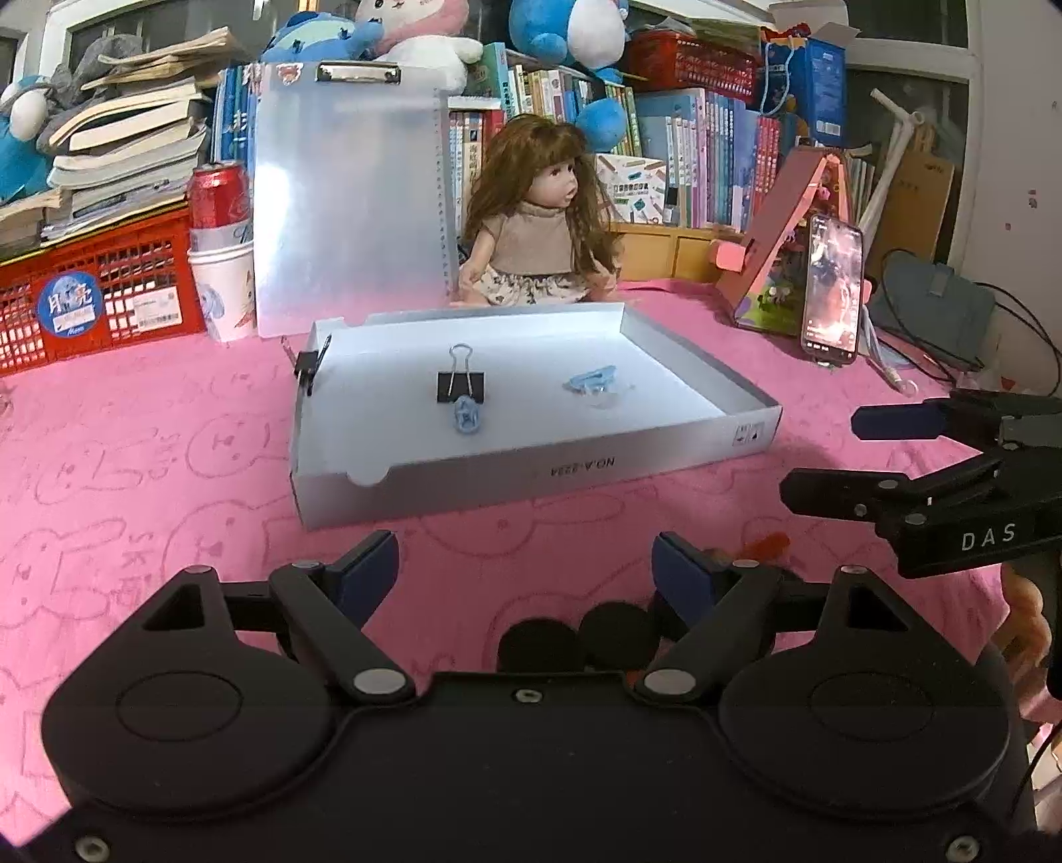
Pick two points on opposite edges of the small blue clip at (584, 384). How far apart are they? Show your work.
Actual size ≈ 3.6 cm
Edge pixels: (569, 389), (614, 376)
Size in the image = √((614 - 569)² + (389 - 376)²) = 47 px
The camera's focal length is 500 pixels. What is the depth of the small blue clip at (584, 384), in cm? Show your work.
Distance = focal length × actual size / size in the image = 500 × 3.6 / 47 = 38.3 cm
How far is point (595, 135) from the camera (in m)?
0.57
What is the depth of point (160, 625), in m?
0.07
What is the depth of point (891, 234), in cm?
67.1
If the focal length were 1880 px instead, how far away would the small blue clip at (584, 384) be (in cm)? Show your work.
Distance = focal length × actual size / size in the image = 1880 × 3.6 / 47 = 144.0 cm
